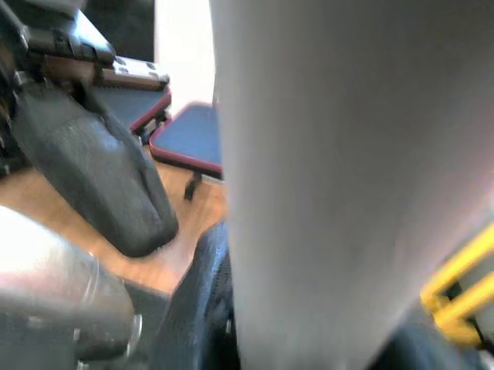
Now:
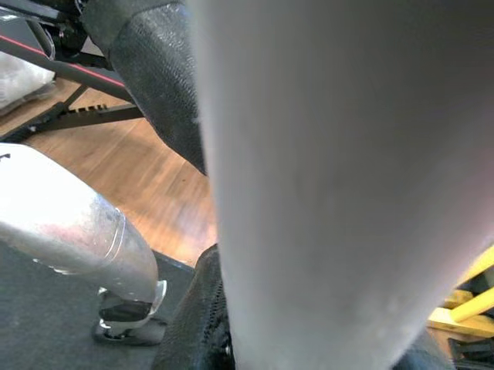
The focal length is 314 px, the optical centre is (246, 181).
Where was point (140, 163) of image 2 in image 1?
hidden
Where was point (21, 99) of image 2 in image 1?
out of view
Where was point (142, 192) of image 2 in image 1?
hidden
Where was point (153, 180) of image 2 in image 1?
hidden
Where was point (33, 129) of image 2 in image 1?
out of view
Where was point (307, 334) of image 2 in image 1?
out of view
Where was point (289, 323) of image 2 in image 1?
out of view
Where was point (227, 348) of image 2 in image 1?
on the gripper
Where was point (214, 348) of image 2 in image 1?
on the gripper
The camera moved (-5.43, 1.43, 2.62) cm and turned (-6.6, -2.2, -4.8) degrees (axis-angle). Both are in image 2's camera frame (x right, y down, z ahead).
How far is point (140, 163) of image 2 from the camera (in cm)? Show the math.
In image 1: hidden, so can't triangulate
Estimated depth ~ 101.6 cm
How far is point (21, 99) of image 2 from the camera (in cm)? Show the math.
In image 1: out of view, so can't triangulate
Estimated depth ~ 102.8 cm
